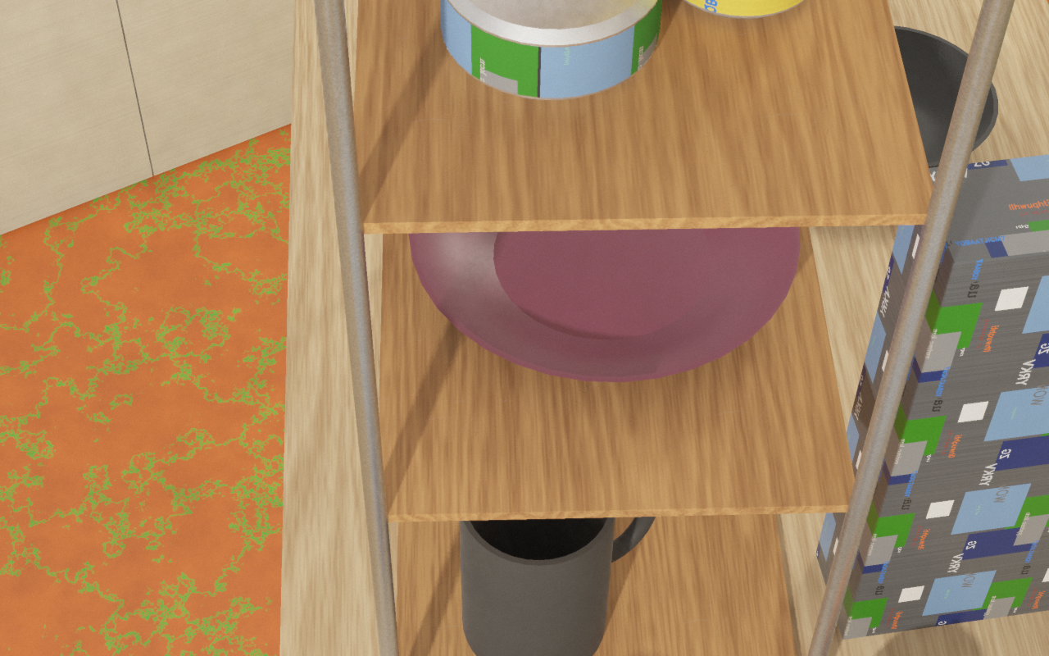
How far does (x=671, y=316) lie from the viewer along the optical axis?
850mm

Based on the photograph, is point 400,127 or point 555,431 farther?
point 555,431

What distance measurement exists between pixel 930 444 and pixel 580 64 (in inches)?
11.00

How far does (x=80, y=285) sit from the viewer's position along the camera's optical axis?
2149 millimetres

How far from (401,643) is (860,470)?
300 mm

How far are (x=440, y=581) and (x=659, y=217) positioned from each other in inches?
15.35

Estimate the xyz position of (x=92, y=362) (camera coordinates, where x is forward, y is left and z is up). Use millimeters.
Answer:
(2076, 498, -39)

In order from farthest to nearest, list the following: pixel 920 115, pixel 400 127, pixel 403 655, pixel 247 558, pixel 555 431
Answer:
1. pixel 247 558
2. pixel 920 115
3. pixel 403 655
4. pixel 555 431
5. pixel 400 127

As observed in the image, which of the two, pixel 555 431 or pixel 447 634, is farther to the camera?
pixel 447 634

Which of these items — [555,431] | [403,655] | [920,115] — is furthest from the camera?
[920,115]

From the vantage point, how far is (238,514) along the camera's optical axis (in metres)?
1.945

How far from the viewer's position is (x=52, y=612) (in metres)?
1.866

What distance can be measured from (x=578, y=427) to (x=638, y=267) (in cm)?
9.8

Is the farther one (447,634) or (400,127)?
(447,634)

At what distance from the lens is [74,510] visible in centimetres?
194.6

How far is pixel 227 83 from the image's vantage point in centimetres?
221.9

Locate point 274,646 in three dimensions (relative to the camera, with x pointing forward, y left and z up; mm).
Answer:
(1843, 256, -326)

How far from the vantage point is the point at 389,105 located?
26.65 inches

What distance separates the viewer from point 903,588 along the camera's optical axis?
930 millimetres

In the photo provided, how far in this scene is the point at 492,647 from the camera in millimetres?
925

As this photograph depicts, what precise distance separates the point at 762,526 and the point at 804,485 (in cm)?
21.2

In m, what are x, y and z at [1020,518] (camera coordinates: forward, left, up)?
(0.895, -0.247, -0.095)

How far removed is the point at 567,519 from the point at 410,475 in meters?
0.171
